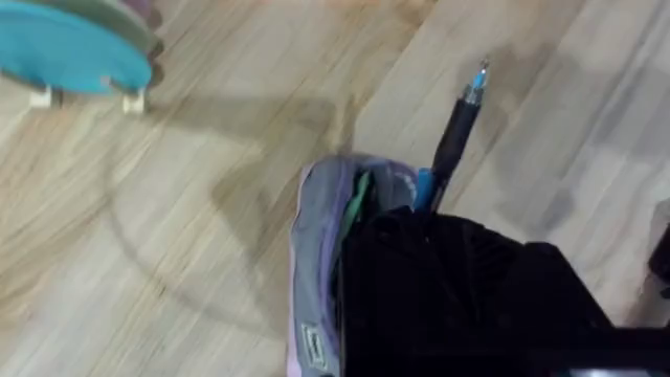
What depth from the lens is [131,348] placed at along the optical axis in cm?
33.8

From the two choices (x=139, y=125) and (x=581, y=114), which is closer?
(x=139, y=125)

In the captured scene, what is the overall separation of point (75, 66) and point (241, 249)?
0.629 feet

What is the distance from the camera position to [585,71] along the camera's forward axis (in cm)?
42.5

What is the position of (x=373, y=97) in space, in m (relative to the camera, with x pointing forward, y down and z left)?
(0.375, -0.093, -0.041)

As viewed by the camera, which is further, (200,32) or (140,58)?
(200,32)

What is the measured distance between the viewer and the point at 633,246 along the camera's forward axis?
0.45 m

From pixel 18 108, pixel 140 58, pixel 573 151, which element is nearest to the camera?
pixel 140 58

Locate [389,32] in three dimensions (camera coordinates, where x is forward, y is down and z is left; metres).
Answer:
(0.377, -0.158, -0.057)

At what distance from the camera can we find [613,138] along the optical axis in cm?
43.5

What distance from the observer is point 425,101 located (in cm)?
38.7

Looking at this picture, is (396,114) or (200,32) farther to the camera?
(396,114)

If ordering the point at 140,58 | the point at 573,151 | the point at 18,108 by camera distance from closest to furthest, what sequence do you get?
the point at 140,58
the point at 18,108
the point at 573,151

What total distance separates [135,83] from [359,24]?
0.687ft

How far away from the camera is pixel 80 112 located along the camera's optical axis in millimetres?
323

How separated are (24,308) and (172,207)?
0.471ft

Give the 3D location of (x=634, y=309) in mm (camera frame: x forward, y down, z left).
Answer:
(448, 138, -357)

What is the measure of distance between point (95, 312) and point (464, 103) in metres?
0.34

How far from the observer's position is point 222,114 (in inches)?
13.65

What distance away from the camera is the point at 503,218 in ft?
1.34

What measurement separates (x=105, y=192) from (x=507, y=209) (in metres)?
0.39

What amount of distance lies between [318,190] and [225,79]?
0.14 metres

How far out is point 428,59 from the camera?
1.267 feet
